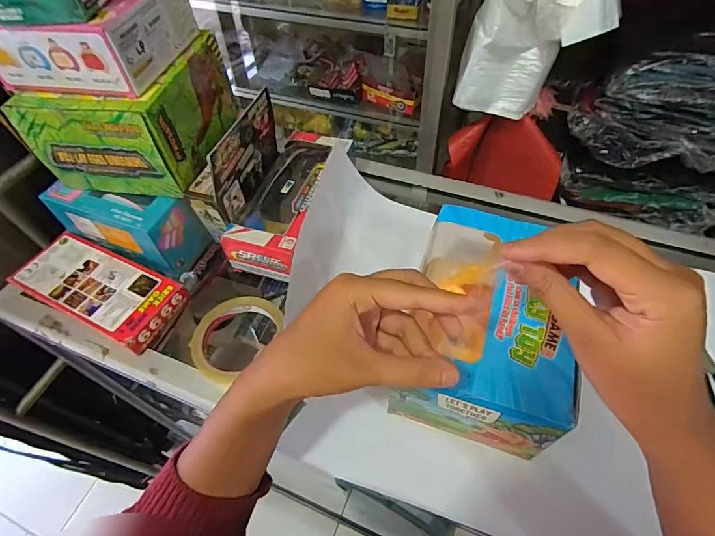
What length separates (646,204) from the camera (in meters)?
0.975

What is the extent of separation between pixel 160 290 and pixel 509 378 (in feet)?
1.148

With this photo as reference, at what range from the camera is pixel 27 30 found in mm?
321

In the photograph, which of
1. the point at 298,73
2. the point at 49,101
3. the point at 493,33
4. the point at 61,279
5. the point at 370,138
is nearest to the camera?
the point at 49,101

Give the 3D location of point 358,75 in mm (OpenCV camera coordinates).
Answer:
(3, -506, 1049)

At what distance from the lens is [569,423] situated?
26.0 cm

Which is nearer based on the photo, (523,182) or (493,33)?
(493,33)

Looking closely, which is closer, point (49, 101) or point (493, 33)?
point (49, 101)

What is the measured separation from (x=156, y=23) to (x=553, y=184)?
36.19 inches

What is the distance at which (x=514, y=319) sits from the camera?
0.997 feet

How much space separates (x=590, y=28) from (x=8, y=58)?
2.556 ft

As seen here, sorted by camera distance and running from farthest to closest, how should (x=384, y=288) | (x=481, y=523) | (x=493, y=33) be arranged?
(x=493, y=33) > (x=481, y=523) > (x=384, y=288)

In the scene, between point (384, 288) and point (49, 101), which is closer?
point (384, 288)

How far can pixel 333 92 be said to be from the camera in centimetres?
104.5

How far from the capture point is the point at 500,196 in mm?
517

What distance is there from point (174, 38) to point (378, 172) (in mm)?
284

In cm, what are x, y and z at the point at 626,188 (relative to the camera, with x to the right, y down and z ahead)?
(65.8, -19.5, 97.5)

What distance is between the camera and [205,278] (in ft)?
2.352

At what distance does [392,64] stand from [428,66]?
146mm

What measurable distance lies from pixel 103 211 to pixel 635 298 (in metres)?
0.466

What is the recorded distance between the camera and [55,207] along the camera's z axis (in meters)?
0.444

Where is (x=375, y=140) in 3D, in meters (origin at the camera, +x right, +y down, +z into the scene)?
(0.057, -0.405, 1.262)

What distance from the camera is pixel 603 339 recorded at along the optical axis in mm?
190
